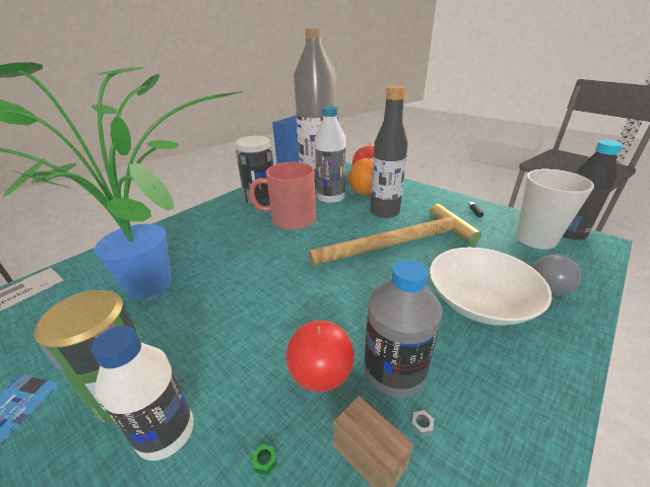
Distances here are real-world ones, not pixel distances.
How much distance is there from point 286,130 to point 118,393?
2.624 m

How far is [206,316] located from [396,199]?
1.294 feet

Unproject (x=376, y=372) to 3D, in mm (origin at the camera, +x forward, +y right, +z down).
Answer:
(341, 52, 132)

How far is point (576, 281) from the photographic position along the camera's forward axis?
1.415 feet

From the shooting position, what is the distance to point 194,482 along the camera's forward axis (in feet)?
0.940

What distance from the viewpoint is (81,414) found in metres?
0.339

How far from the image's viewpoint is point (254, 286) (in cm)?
49.5

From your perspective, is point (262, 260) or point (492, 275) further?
point (262, 260)

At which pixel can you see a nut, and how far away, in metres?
(261, 453), 0.300 metres

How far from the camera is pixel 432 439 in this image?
311 millimetres

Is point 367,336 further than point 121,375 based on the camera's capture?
Yes

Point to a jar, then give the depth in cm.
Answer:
(254, 165), 65.2 cm

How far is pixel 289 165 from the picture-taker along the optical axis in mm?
644

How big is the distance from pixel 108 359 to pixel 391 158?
49.9 centimetres

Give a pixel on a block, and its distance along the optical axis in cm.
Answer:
(371,444), 26.8 cm

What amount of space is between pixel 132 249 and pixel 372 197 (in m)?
0.418

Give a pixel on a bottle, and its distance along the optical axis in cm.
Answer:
(389, 157), 58.7 cm

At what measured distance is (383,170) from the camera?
603 mm

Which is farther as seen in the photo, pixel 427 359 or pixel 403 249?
pixel 403 249

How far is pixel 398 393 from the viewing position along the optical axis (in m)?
0.342

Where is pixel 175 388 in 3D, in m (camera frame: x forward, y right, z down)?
(0.290, -0.130, 0.126)
